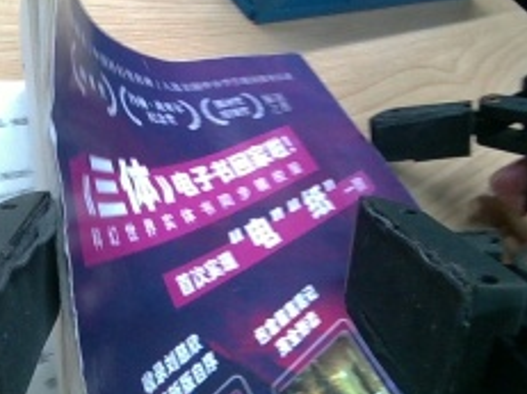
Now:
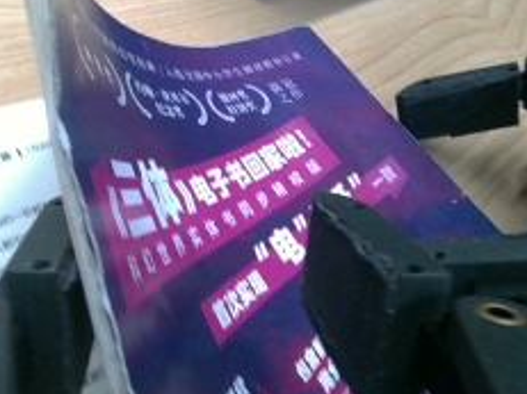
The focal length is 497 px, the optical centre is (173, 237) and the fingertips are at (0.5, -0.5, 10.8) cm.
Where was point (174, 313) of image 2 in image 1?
[133, 280]
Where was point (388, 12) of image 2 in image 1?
[370, 55]
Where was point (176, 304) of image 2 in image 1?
[138, 273]
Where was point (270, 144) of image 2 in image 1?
[258, 145]
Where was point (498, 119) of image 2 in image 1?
[454, 149]
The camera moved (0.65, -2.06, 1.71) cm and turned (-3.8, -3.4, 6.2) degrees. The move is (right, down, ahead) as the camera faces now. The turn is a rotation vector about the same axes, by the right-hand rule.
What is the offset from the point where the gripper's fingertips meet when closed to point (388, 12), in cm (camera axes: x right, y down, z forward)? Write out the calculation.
Match in image 1: (370, 55)
Lens distortion: small
Corrected for the turn = (370, 55) rotated by (3.8, 3.4, -6.2) degrees = (387, -12)
Shift in y = -12 - 12 = -24 px
Pixels from centre = -12 - 237 = -249 px
Depth = (focal length * move down - pixels from centre * move ahead) / shift = (497 * (-2.06) - (-249) * 1.71) / (-24) = (-1023.82 - (-425.79)) / (-24) = -598.03 / (-24) = 24.9 cm
Right of the camera: about 10.9 cm
Down from the camera: about -11.3 cm
From the fingertips = (right, down, depth) - fingertips = (10.9, -11.3, 24.9) - (0.5, -0.5, 10.8) = (10.4, -10.8, 14.1) cm
Between the fingers? no
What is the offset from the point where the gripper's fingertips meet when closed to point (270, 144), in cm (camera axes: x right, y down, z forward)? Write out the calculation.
Match in image 1: (258, 145)
Lens distortion: small
Corrected for the turn = (258, 145) rotated by (3.8, 3.4, -6.2) degrees = (278, 99)
Shift in y = 99 - 144 = -45 px
Pixels from centre = 99 - 237 = -138 px
Depth = (focal length * move down - pixels from centre * move ahead) / shift = (497 * (-2.06) - (-138) * 1.71) / (-45) = (-1023.82 - (-235.98)) / (-45) = -787.84 / (-45) = 17.5 cm
Right of the camera = (x - centre x) * depth / focal length = (270 - 173) * 17.5 / 497 = 3.4 cm
Down from the camera = (y - centre y) * depth / focal length = (144 - 237) * 17.5 / 497 = -3.3 cm
From the fingertips = (right, down, depth) - fingertips = (3.4, -3.3, 17.5) - (0.5, -0.5, 10.8) = (2.9, -2.8, 6.7) cm
Between the fingers? no
